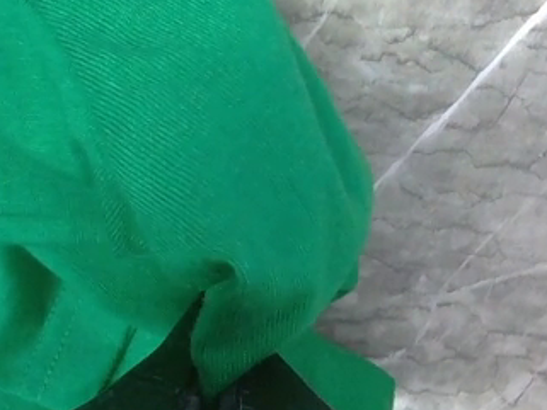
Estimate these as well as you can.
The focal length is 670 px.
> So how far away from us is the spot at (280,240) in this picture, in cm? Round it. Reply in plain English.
The spot at (280,240) sits 10 cm from the camera.
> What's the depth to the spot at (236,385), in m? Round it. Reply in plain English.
From the lens, the spot at (236,385) is about 0.09 m away.
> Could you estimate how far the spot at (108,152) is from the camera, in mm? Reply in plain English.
Seen from the camera, the spot at (108,152) lies at a depth of 94 mm.
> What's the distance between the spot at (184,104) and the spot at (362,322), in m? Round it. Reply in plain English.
From the spot at (184,104) to the spot at (362,322) it is 0.12 m.
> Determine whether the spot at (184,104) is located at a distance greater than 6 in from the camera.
no
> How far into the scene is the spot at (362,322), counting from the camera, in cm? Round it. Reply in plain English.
Seen from the camera, the spot at (362,322) lies at a depth of 19 cm.
